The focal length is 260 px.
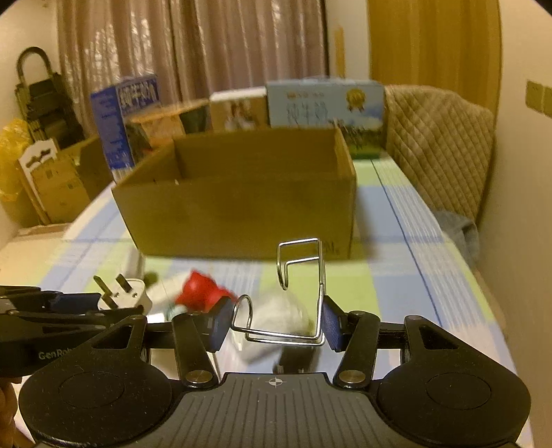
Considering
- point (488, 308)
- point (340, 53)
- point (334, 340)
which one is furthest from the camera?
point (340, 53)

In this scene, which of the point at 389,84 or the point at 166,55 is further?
the point at 166,55

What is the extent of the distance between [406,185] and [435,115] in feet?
1.012

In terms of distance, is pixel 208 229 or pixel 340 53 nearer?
pixel 208 229

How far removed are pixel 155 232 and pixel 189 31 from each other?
4.610 feet

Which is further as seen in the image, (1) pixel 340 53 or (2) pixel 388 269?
(1) pixel 340 53

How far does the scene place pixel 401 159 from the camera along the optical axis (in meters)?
0.675

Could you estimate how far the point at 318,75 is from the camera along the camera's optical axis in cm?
131.3

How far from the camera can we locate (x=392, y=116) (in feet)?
2.035

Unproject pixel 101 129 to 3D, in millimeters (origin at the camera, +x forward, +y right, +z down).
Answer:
(536, -452, -255)

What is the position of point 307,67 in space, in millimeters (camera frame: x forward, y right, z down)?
(1326, 182, -920)

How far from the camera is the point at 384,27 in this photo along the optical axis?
525 millimetres

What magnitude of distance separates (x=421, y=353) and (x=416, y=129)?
0.746 metres

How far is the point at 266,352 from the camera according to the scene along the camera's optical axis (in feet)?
0.814

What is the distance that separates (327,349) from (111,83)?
1.923m

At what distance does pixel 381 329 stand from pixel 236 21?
1.619 metres

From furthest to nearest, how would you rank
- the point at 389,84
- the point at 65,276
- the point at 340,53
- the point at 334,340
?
the point at 340,53, the point at 389,84, the point at 65,276, the point at 334,340

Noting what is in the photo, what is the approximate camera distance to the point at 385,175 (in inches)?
21.76

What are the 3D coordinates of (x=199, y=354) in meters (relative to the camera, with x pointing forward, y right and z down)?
(0.065, -0.022, 0.037)

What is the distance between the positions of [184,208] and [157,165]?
0.553ft

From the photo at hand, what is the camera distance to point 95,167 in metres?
1.077

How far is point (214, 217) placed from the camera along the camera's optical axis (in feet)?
1.063

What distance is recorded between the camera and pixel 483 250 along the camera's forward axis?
0.756m
